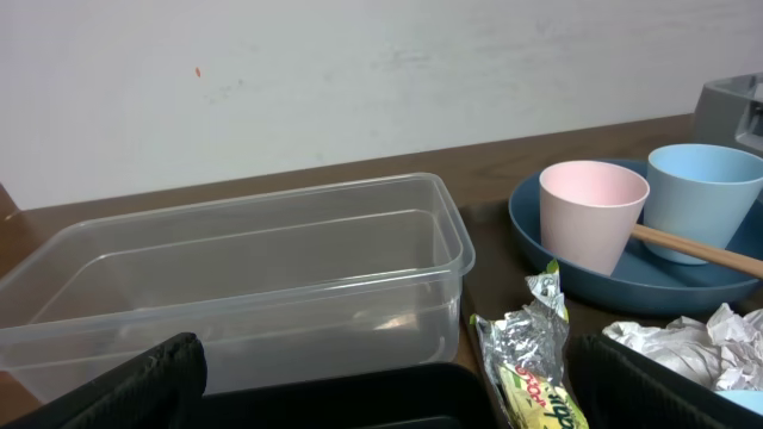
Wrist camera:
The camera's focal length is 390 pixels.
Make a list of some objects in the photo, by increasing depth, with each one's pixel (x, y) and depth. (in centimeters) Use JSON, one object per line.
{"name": "crumpled white tissue", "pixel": [726, 353], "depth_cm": 21.4}
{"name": "black tray", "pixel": [439, 396], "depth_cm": 23.6}
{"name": "wooden stick", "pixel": [746, 265], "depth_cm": 24.9}
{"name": "crumpled snack wrapper", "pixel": [522, 352], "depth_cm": 25.4}
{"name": "pink cup", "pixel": [589, 211], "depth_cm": 27.0}
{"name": "light blue cup", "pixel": [703, 193], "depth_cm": 28.1}
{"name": "blue plate", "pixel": [641, 283], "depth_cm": 31.7}
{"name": "clear plastic container", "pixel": [314, 283], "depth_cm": 36.9}
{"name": "gray plastic device", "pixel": [729, 111], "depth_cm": 40.2}

